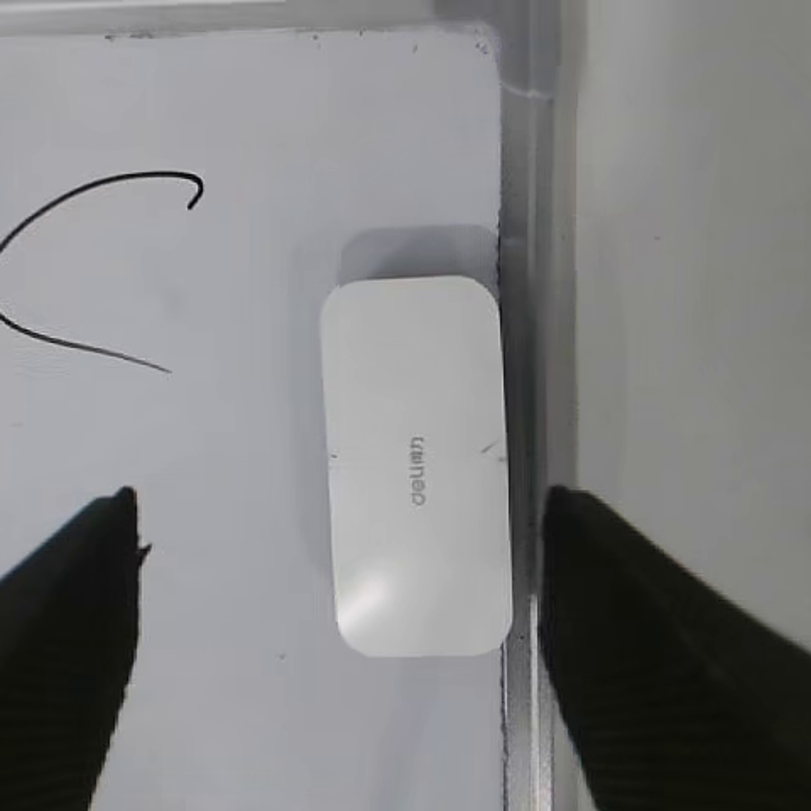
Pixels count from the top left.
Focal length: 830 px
1. Is the eraser at (413,465) to your left, gripper-wise?
(A) Yes
(B) No
(B)
2. In gripper-forward terms, how far away is the eraser at (413,465) from the tips?
(A) 32 centimeters
(B) 67 centimeters
(C) 15 centimeters
(D) 143 centimeters
(C)
